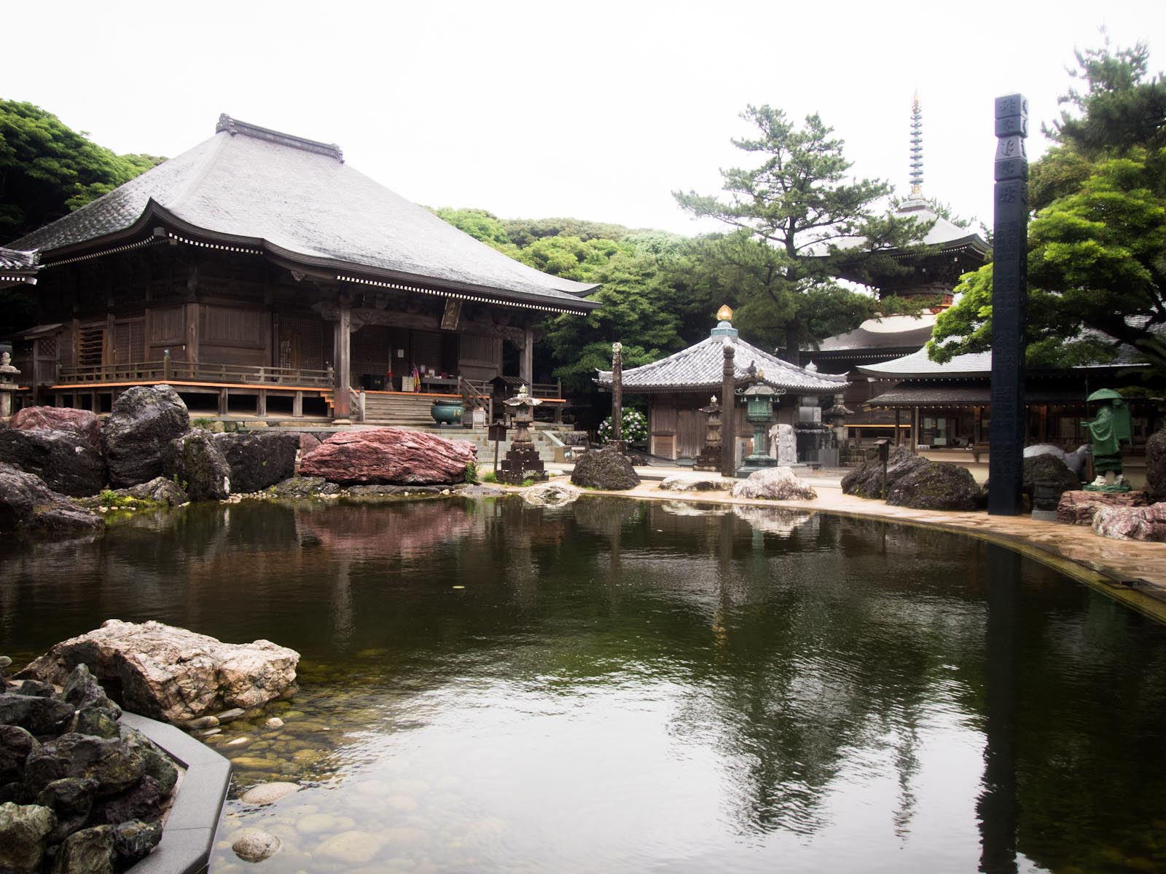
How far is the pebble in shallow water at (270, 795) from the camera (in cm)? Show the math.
Edge pixels: (240, 797), (300, 788)
Real size ≈ 27.7 cm
Size in pixels = √((300 - 240)² + (797 - 788)²) = 61 px
Focal length ≈ 820 px
Depth = focal length · real size / size in pixels = 820 · 27.7 / 61 = 372.4 cm
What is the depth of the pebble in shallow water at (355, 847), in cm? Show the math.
Edge pixels: (314, 852), (386, 840)
Real size ≈ 29.5 cm
Size in pixels = √((386 - 314)² + (852 - 840)²) = 73 px
Depth = focal length · real size / size in pixels = 820 · 29.5 / 73 = 331.4 cm
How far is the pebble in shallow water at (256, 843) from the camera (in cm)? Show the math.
Edge pixels: (232, 845), (280, 845)
Real size ≈ 19.2 cm
Size in pixels = 280 - 232 = 48 px
Depth = focal length · real size / size in pixels = 820 · 19.2 / 48 = 328.0 cm
